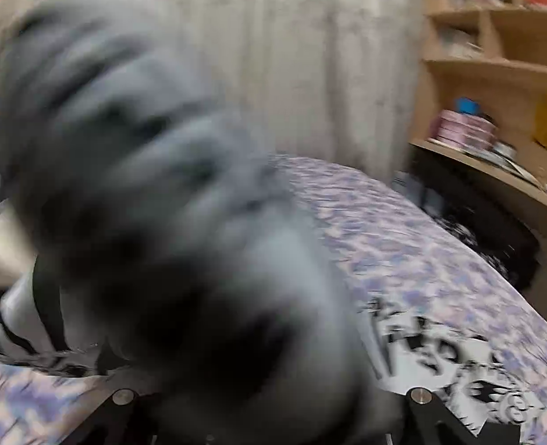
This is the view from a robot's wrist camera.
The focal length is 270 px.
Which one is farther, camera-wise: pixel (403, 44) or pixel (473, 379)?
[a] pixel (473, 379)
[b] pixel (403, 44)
b
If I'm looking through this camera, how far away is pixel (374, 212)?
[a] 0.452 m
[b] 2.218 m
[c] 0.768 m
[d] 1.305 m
c
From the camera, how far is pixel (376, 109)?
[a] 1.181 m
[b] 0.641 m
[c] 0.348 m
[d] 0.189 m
a
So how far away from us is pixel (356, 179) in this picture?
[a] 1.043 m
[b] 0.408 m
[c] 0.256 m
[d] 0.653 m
a
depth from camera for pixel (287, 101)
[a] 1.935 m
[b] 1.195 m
b
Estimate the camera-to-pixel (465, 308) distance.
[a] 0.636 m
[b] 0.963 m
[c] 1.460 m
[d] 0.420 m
d
